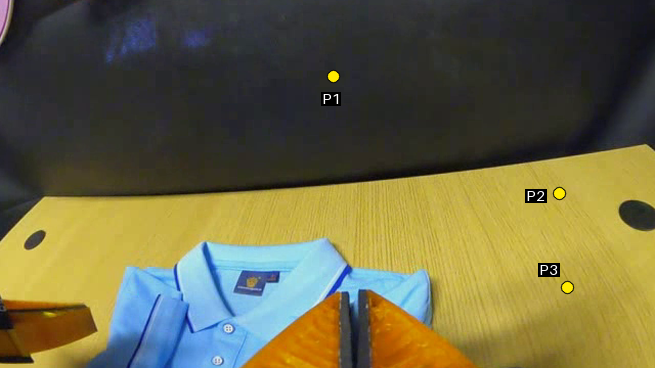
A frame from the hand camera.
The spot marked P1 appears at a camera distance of 30.7 cm.
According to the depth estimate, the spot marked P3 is 19.7 cm from the camera.
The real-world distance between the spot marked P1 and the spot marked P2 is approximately 28.0 cm.
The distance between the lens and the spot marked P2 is 28.6 cm.
